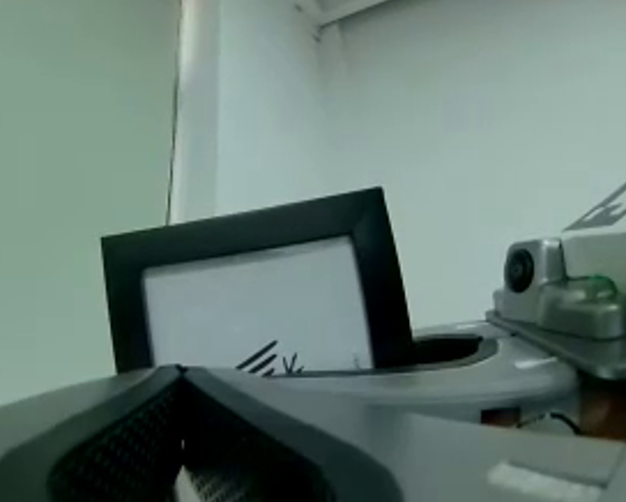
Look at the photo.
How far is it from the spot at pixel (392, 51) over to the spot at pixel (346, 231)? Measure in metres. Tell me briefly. Just about 2.41 m.
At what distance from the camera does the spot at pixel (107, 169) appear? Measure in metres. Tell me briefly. Depth: 1.03 m.
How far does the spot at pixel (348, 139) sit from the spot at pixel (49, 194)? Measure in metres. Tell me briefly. The distance is about 1.81 m.
